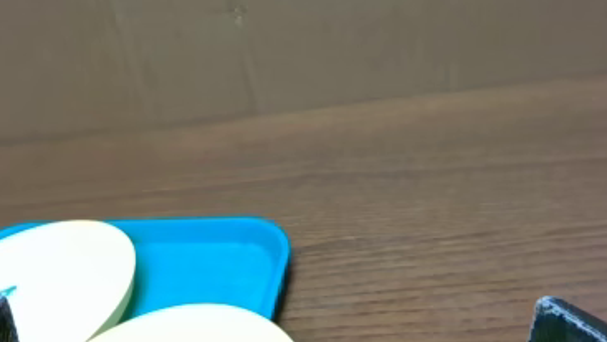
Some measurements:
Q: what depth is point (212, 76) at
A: Approximately 24.6 inches
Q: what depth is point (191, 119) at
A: Approximately 25.9 inches
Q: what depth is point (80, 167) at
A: Approximately 23.6 inches
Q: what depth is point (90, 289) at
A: Approximately 15.5 inches
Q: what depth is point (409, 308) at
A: Approximately 13.3 inches
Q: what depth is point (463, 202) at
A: Approximately 16.5 inches
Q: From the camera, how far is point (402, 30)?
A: Approximately 22.3 inches
